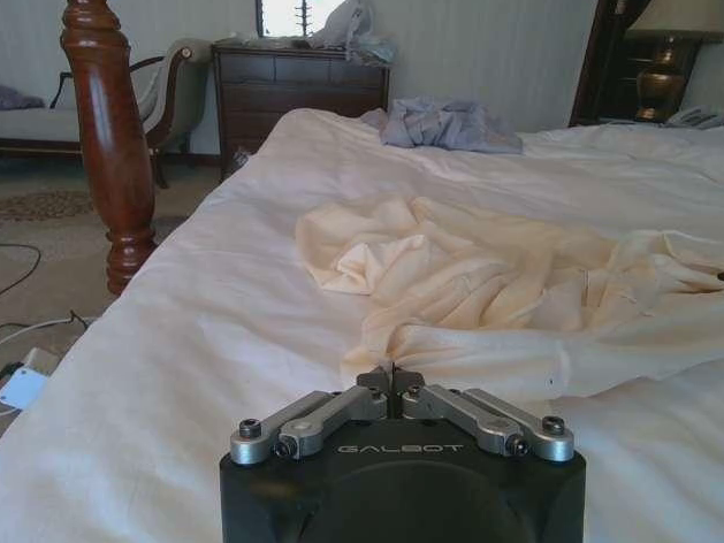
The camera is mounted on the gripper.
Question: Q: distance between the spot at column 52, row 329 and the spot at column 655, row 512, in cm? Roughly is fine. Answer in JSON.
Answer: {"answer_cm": 165}

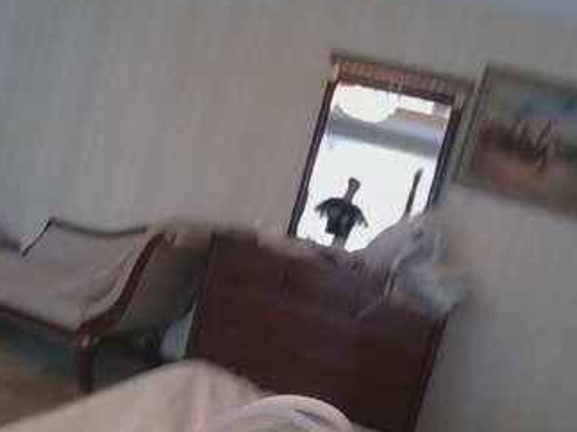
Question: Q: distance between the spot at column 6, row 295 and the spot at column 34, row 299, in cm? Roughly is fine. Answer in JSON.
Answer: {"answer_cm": 15}

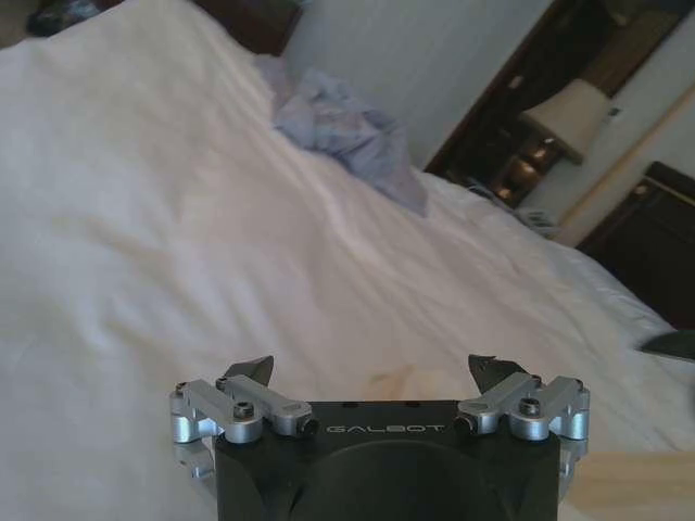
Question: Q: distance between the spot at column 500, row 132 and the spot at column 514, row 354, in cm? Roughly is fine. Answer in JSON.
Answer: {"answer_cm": 324}

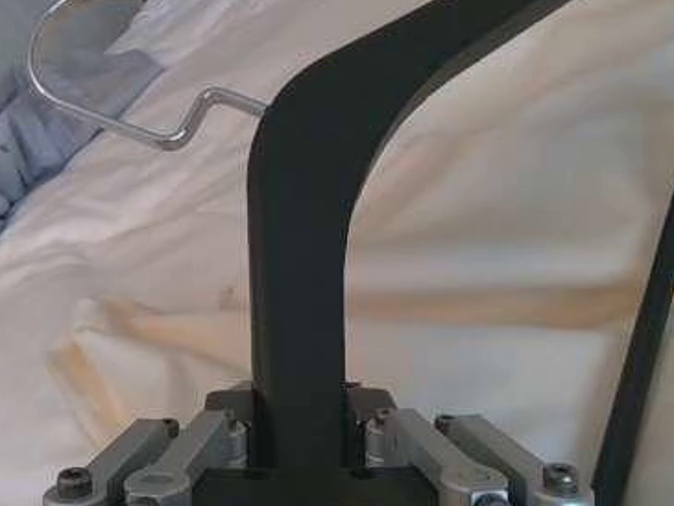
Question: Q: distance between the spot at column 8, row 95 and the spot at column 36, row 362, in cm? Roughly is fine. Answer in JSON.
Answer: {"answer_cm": 72}

